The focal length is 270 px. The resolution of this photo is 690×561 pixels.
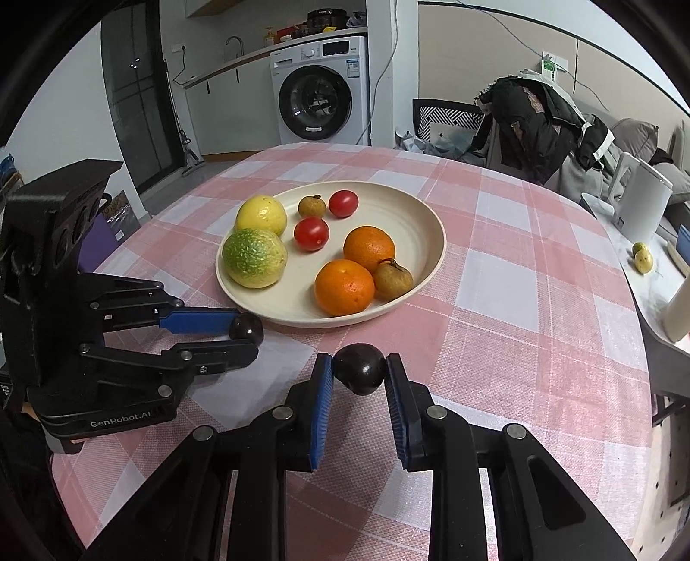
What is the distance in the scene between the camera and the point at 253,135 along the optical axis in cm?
167.7

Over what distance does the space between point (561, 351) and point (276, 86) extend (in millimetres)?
1853

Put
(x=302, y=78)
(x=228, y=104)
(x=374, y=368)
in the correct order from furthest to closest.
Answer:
(x=228, y=104) → (x=302, y=78) → (x=374, y=368)

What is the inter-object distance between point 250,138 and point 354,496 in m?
2.273

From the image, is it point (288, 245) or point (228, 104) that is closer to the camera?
point (288, 245)

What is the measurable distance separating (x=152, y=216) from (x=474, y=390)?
6.715 feet

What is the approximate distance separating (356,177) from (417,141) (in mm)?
1344

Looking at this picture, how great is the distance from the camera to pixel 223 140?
181.4 centimetres

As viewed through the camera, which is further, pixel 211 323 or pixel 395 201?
pixel 395 201

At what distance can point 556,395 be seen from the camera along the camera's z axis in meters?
0.137

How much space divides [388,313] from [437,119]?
1.899 m

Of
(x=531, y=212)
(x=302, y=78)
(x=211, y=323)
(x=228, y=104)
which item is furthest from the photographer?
(x=228, y=104)

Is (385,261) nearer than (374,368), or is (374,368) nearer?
(374,368)

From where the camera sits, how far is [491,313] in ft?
0.621

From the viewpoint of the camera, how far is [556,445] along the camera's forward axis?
114 mm

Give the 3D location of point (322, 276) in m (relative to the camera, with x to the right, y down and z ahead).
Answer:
(-0.023, -0.014, 0.180)

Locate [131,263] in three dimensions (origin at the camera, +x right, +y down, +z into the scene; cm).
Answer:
(-31.4, -4.7, 26.8)

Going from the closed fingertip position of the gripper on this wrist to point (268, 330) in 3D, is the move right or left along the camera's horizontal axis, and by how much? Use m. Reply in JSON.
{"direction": "left", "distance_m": 0.066}

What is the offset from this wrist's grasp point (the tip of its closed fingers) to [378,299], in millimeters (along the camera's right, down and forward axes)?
(16, -35, 66)

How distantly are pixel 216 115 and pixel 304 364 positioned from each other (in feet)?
8.063

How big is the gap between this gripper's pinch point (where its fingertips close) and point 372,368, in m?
0.019

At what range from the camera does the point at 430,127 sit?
5.117ft

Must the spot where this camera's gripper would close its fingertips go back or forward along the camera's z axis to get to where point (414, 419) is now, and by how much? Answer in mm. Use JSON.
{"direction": "back", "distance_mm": 54}

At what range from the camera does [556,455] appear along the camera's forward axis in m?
0.109

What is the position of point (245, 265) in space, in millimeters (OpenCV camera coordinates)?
(-83, -24, 186)

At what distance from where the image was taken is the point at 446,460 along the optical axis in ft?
0.182

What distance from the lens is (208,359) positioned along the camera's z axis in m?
0.127
